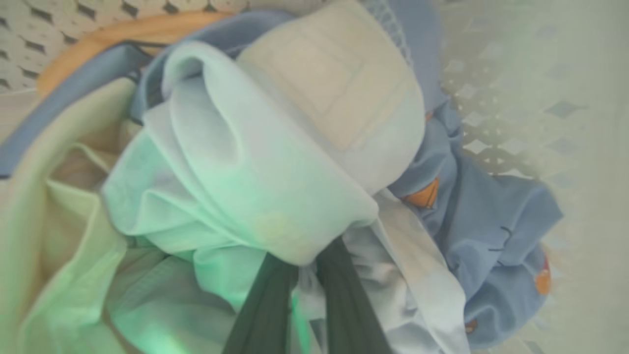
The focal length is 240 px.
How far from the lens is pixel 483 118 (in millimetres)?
200

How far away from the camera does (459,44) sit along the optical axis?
175mm
